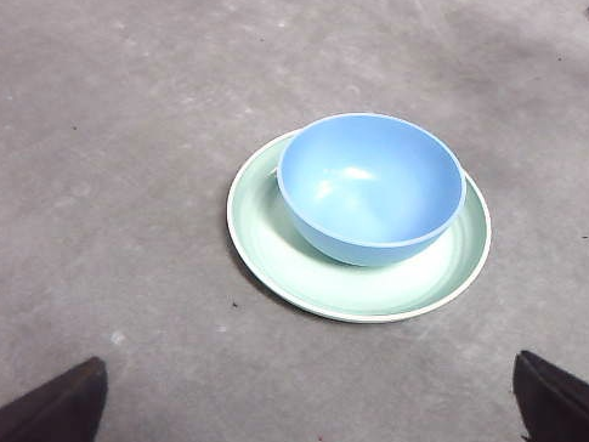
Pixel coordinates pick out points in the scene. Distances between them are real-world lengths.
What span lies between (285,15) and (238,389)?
0.460 metres

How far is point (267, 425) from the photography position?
33.5cm

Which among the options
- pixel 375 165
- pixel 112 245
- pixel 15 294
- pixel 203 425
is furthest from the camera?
pixel 375 165

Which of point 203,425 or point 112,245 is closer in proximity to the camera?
point 203,425

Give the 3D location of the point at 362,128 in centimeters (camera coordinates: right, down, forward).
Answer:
(5.5, -7.5, 44.5)

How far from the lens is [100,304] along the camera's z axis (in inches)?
15.31

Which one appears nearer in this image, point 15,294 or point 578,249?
point 15,294

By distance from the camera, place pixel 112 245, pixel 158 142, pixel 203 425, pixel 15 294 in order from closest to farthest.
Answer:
pixel 203 425 → pixel 15 294 → pixel 112 245 → pixel 158 142

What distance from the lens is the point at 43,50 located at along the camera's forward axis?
0.584 meters

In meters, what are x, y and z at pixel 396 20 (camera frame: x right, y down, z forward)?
(0.120, -0.235, 0.652)

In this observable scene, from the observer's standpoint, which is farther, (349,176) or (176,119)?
(176,119)

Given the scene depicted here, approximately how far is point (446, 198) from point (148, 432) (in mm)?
257

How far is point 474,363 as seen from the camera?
366 millimetres

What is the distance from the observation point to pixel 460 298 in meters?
0.401

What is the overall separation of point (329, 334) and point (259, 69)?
0.315m

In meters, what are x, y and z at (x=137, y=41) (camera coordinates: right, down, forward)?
(-0.166, -0.191, 0.603)

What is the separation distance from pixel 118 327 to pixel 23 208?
141 mm

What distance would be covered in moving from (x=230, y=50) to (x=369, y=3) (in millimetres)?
195

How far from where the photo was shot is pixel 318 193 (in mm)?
459

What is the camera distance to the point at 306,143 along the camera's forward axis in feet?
1.406

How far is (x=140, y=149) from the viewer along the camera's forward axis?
0.493m

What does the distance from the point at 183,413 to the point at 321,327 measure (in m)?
0.106

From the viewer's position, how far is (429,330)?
38.2 centimetres
